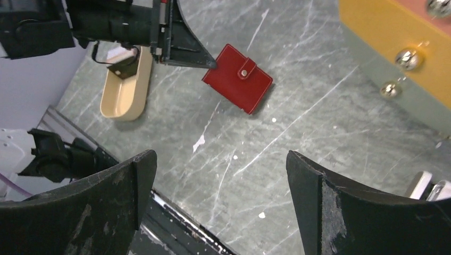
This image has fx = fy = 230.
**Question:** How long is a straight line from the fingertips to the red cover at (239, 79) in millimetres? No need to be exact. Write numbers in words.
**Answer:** two hundred sixty-three millimetres

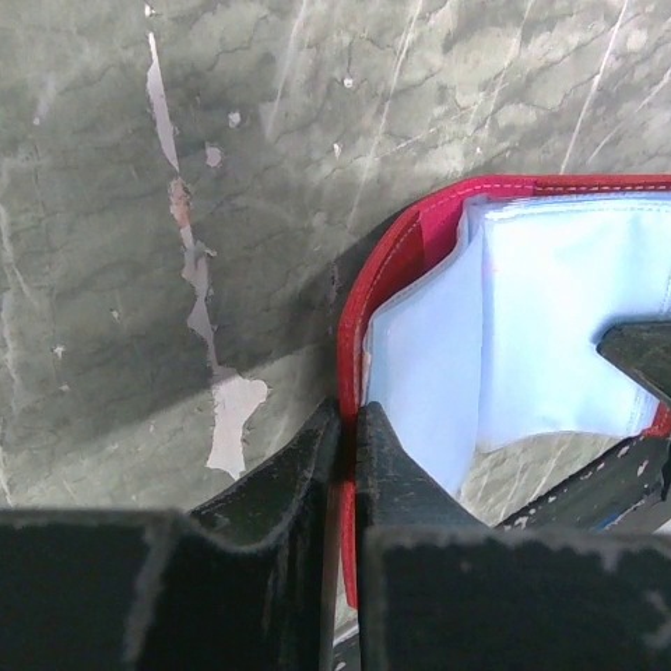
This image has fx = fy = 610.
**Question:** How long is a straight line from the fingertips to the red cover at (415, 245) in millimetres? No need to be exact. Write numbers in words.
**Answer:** forty-eight millimetres

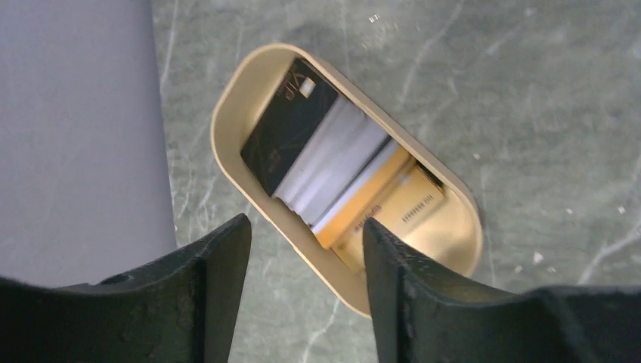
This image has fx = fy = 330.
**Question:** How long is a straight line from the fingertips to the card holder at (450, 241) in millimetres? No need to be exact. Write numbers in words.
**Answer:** one hundred twelve millimetres

